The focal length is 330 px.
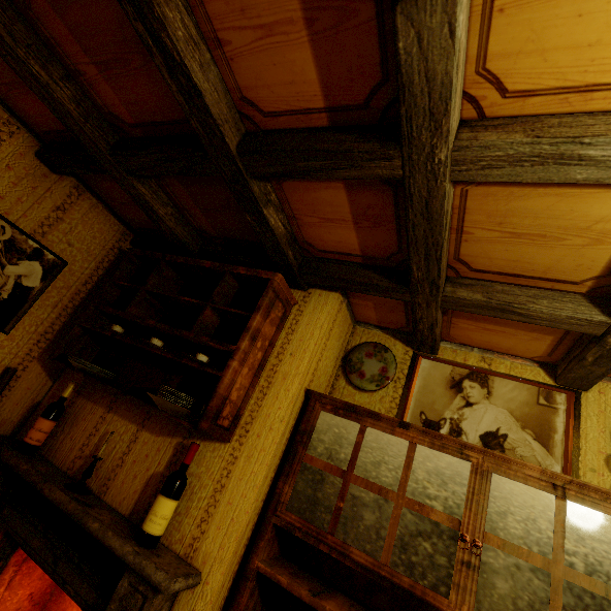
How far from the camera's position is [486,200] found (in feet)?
4.14

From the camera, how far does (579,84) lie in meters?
0.86

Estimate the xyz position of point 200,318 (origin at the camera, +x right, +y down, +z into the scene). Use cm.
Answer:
(-63, 8, 198)

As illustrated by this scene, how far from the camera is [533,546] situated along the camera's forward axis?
136cm

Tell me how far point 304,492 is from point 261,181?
1.56 meters

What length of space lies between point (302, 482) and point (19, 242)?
2275 mm

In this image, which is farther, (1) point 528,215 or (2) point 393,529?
(2) point 393,529

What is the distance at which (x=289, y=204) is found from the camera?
1723mm

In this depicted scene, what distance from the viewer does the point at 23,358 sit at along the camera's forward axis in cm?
225

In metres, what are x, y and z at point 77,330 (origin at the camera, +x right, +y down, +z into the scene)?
(-1.58, 0.17, 2.29)

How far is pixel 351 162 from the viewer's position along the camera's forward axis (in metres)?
1.21

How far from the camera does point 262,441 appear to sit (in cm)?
178

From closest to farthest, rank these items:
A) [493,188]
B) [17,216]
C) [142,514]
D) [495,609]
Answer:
[493,188] < [495,609] < [142,514] < [17,216]

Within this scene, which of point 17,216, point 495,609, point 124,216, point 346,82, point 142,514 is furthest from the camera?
point 124,216

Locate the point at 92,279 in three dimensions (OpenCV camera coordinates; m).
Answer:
(-1.65, -0.21, 2.55)

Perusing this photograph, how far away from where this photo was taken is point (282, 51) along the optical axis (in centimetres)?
107

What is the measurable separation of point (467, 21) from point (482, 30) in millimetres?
60

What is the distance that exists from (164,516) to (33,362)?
154cm

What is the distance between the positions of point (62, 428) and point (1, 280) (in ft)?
3.39

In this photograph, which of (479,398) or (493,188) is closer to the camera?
(493,188)

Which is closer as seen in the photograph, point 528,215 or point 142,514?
point 528,215

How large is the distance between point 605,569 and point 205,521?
65.8 inches

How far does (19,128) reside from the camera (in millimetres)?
1985
